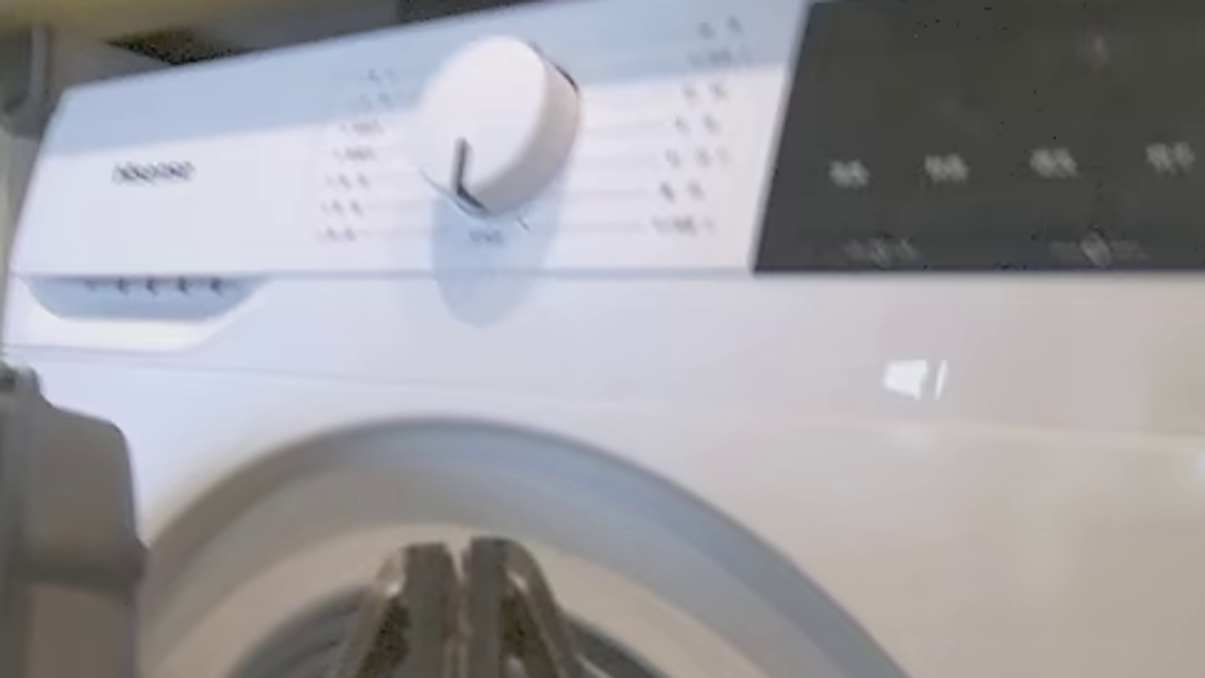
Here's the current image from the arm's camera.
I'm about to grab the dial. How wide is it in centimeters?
5.1
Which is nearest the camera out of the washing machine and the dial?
washing machine
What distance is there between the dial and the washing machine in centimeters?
21.9
